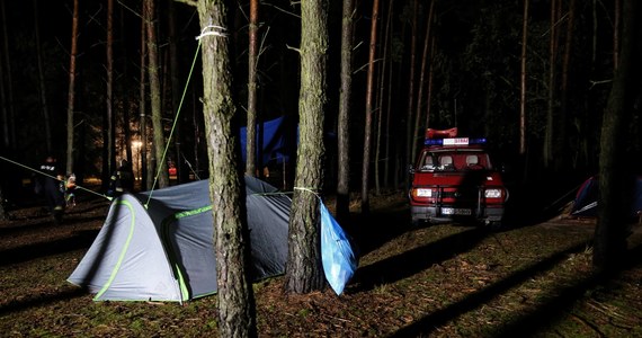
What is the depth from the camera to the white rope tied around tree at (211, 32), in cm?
310.7
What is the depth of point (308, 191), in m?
5.141
